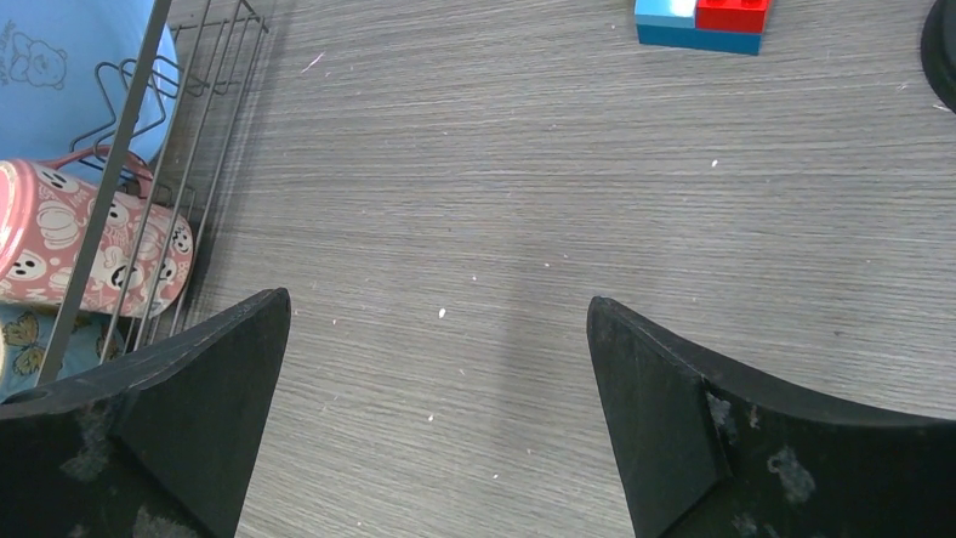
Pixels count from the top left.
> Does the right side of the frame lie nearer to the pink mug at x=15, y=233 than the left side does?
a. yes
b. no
b.
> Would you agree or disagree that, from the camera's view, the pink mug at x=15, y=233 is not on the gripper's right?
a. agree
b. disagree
a.
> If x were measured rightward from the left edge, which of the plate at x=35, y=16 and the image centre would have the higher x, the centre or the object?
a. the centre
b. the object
a.
